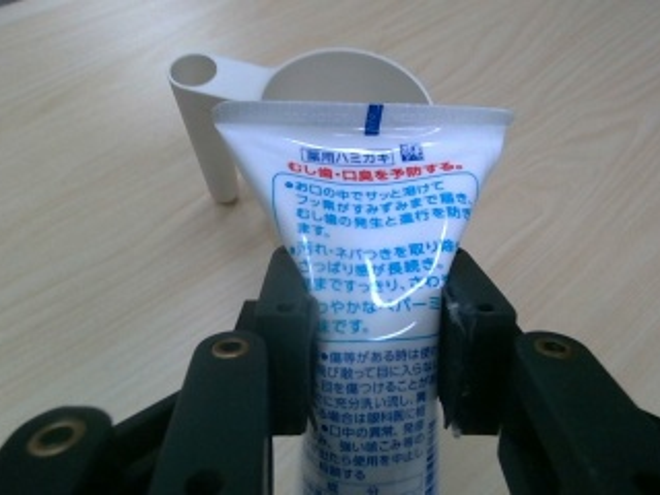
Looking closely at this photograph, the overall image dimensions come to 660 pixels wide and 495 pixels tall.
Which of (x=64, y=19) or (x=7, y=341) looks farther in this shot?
(x=64, y=19)

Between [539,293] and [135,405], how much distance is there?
0.232 meters

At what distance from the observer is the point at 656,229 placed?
29.6cm

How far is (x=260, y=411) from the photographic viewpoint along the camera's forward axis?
0.058m

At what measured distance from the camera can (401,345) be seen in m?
0.084

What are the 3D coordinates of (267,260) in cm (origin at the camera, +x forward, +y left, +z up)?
(26.0, 3.7, -0.8)

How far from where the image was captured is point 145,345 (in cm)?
23.1

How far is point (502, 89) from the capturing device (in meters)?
0.340

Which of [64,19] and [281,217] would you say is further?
[64,19]

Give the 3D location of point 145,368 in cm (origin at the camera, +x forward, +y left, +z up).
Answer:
(22.7, 9.4, -6.2)

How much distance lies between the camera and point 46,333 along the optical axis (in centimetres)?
22.9

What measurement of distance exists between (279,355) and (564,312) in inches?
9.41

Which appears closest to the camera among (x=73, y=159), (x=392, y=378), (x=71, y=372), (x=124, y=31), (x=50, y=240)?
(x=392, y=378)

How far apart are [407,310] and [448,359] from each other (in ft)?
0.039

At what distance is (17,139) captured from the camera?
0.280m

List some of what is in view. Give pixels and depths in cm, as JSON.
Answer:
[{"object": "toothpaste tube", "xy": [372, 229], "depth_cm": 8.6}, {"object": "cup", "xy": [341, 77], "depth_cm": 20.2}]

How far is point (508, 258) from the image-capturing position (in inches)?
10.88

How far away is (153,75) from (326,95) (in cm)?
17.2
